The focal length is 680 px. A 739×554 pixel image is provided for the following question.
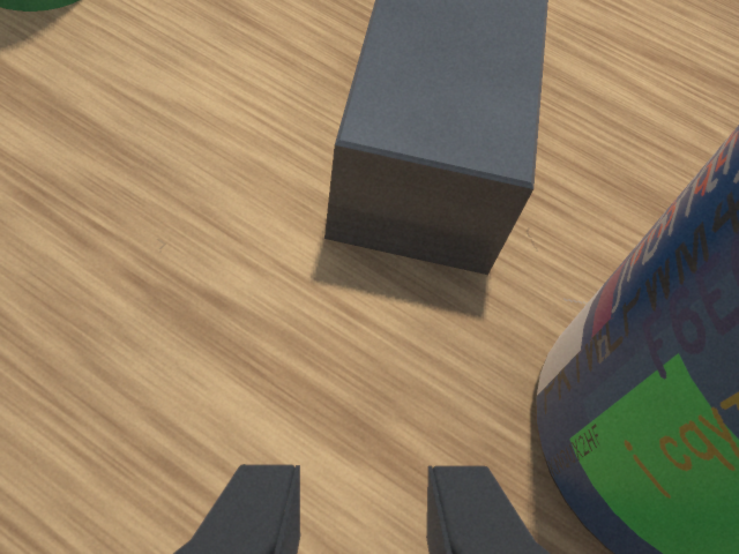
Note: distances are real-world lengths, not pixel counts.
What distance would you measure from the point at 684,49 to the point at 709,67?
0.46 inches

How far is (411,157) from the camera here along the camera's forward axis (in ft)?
0.51

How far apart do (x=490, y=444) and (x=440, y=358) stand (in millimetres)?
25

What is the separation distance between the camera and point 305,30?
0.23m

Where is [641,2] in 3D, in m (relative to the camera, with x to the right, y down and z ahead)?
(0.105, -0.106, 0.263)

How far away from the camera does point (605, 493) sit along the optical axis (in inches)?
5.57

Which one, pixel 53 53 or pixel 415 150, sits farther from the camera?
pixel 53 53

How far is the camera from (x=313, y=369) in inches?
6.77

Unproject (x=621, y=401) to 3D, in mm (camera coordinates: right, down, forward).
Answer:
(47, 23, 127)

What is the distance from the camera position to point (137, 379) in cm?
16.6

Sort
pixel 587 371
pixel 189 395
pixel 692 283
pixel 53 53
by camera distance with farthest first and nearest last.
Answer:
pixel 53 53 → pixel 189 395 → pixel 587 371 → pixel 692 283

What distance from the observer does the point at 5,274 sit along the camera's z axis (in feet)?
0.57

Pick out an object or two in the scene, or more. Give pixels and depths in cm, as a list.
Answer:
- block (440,130): 16.1 cm

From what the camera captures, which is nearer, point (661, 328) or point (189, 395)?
point (661, 328)

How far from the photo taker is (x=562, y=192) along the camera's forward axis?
21.1 cm

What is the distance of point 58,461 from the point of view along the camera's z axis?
0.15 meters

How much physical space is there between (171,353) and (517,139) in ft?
0.33

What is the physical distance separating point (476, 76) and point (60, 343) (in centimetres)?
12.3
